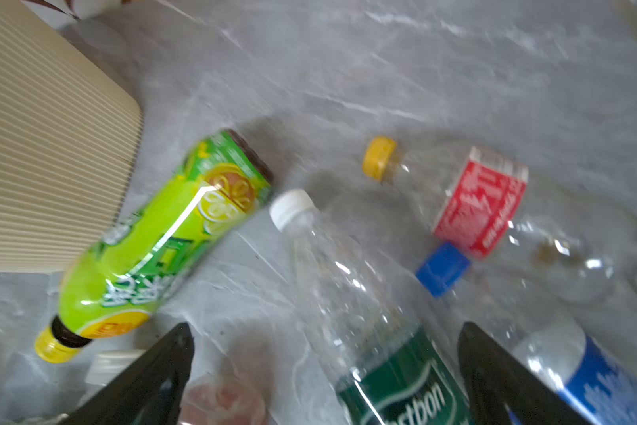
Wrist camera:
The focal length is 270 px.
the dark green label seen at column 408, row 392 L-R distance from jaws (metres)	0.041 right
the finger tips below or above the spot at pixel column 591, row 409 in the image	above
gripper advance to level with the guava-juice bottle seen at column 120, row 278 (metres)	0.073
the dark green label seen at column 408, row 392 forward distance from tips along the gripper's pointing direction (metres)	0.010
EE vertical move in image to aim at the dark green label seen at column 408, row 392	down
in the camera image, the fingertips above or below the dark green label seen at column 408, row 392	above
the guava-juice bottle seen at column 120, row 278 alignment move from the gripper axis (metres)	0.139 left, 0.047 down
